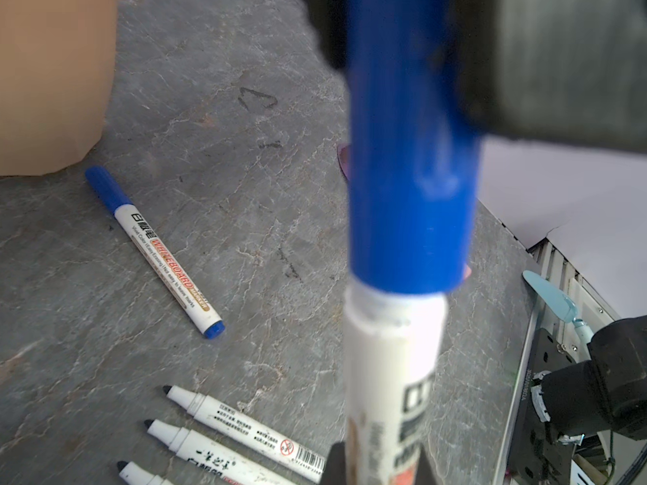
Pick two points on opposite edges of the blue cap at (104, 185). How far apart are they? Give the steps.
Actual span: about 3.2 cm
Edge pixels: (91, 167), (120, 206)
Apparent span = sqrt((120 - 91)^2 + (206 - 167)^2) = 49 px
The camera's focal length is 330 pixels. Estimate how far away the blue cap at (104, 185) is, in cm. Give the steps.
Distance = focal length * actual span / apparent span = 330 * 3.2 / 49 = 21.6 cm
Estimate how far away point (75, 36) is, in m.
0.162
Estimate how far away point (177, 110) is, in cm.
30.1
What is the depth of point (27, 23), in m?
0.143
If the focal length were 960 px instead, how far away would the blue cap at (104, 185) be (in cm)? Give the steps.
Distance = focal length * actual span / apparent span = 960 * 3.2 / 49 = 62.7 cm
